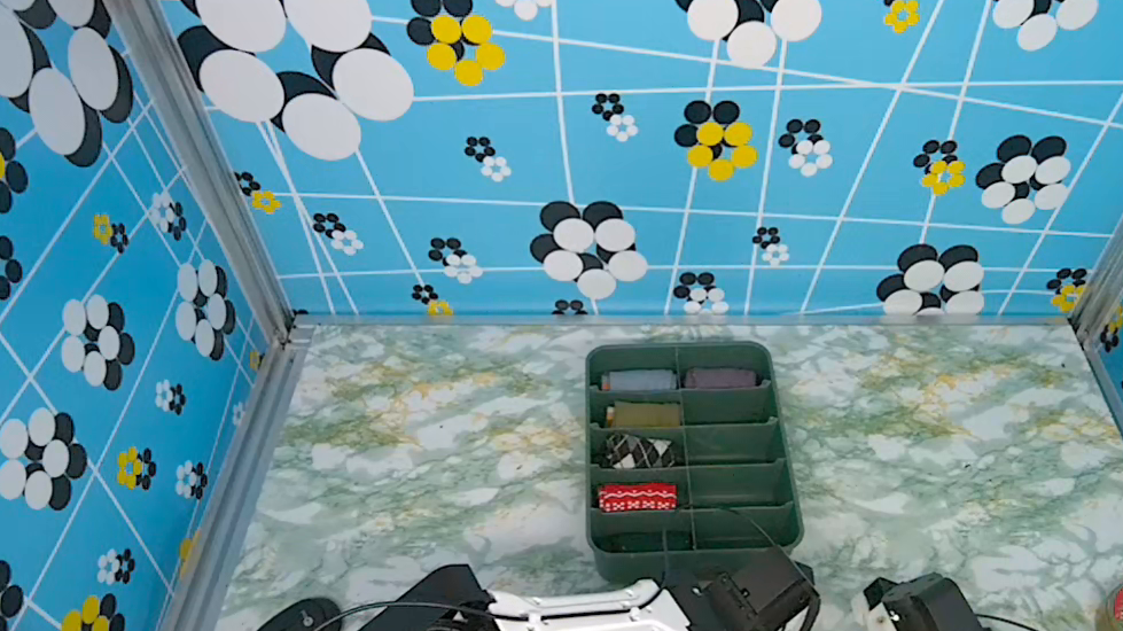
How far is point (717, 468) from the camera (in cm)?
99.1
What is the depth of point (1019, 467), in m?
1.067
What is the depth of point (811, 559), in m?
0.985
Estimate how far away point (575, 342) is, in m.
1.214
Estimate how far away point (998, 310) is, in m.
1.253
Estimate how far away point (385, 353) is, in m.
1.190
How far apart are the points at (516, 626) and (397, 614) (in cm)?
7.1
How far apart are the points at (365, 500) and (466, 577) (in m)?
0.568
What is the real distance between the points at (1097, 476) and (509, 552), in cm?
73.3
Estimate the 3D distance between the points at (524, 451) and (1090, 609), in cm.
68.5
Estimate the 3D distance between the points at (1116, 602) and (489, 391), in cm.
78.8
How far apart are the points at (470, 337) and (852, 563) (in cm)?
60.5
